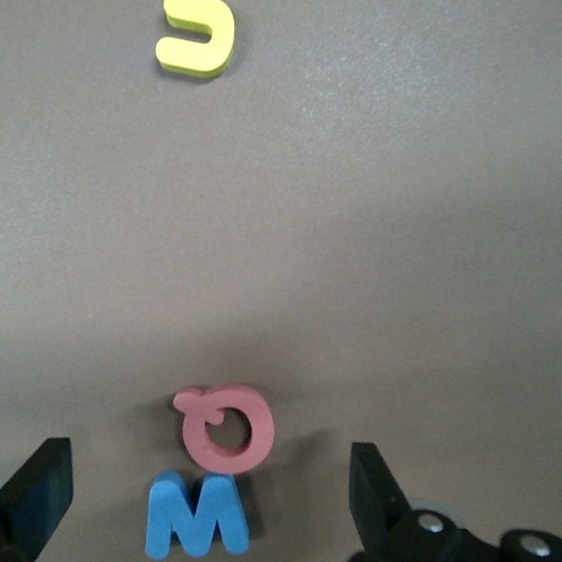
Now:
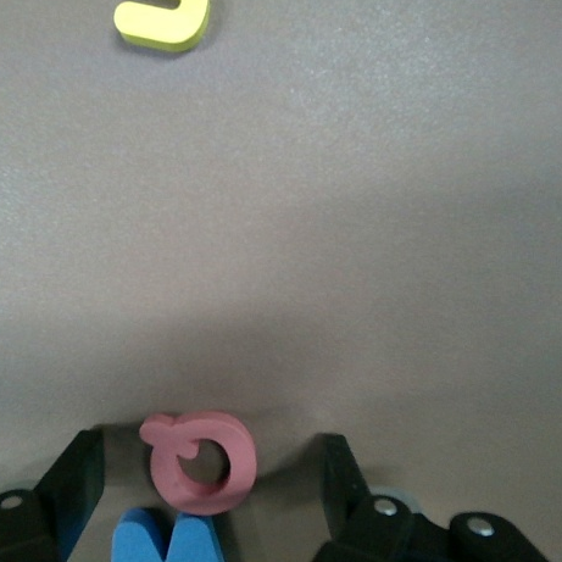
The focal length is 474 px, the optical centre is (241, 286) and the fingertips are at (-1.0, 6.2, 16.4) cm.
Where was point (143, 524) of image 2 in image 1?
[175, 482]
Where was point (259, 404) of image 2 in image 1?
[276, 379]
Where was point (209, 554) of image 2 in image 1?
[232, 508]
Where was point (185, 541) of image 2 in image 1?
[212, 498]
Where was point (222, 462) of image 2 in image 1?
[245, 428]
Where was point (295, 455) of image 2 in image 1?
[310, 425]
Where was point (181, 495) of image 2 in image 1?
[208, 457]
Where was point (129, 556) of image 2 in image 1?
[164, 511]
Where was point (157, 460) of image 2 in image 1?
[188, 426]
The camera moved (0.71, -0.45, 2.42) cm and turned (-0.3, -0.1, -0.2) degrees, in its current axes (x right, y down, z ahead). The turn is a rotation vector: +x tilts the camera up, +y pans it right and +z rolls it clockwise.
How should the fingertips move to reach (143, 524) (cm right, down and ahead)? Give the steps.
Same point in image 1: (175, 482)
Lens distortion: small
Without the rotation = (175, 482) rotated by (0.3, 0.1, 0.2) degrees = (175, 479)
Disparity in y = 479 − 524 = -45 px
Pixels from centre = 479 − 286 = 193 px
Depth = (focal length × move down − pixels from centre × move ahead) / disparity = (474 × (-0.45) − 193 × 2.42) / (-45) = (-213.3 − 467.06) / (-45) = -680.36 / (-45) = 15.1 cm
Right of the camera = (x − centre x) × depth / focal length = (143 − 241) × 15.1 / 474 = -3.1 cm
Down from the camera = (y − centre y) × depth / focal length = (524 − 286) × 15.1 / 474 = 7.6 cm
Offset = (right, down, depth) − fingertips = (-3.1, 7.6, 15.1) − (-1.0, 6.2, 16.4) = (-2.1, 1.4, -1.3) cm
Is that point where the fingertips would close? maybe
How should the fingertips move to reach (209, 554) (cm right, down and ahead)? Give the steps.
Same point in image 1: (232, 508)
Lens distortion: small
Without the rotation = (232, 508) rotated by (0.3, 0.1, 0.2) degrees = (232, 505)
Disparity in y = 505 − 554 = -49 px
Pixels from centre = 505 − 286 = 219 px
Depth = (focal length × move down − pixels from centre × move ahead) / disparity = (474 × (-0.45) − 219 × 2.42) / (-49) = (-213.3 − 529.98) / (-49) = -743.28 / (-49) = 15.2 cm
Right of the camera = (x − centre x) × depth / focal length = (209 − 241) × 15.2 / 474 = -1.0 cm
Down from the camera = (y − centre y) × depth / focal length = (554 − 286) × 15.2 / 474 = 8.6 cm
Offset = (right, down, depth) − fingertips = (-1.0, 8.6, 15.2) − (-1.0, 6.2, 16.4) = (0.0, 2.4, -1.2) cm
Is that point where the fingertips would close? no
